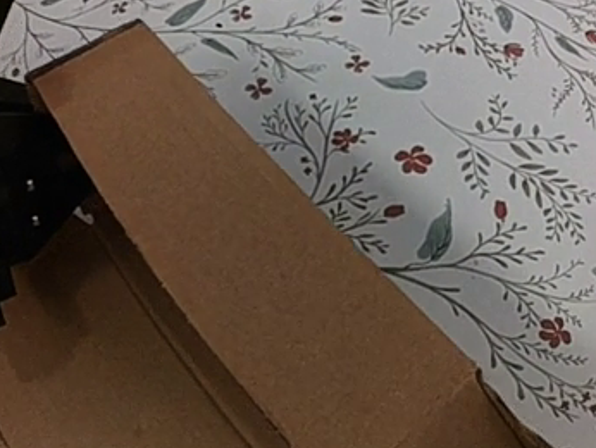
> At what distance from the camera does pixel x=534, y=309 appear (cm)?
around 23.6 centimetres
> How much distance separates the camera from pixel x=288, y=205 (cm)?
around 17.0 centimetres
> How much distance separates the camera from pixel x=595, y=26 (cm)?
around 30.3 centimetres
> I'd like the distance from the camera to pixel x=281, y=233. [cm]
around 16.6 centimetres
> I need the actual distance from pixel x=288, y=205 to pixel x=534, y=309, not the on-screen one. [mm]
around 130 millimetres
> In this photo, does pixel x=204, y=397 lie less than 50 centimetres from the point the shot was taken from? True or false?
true
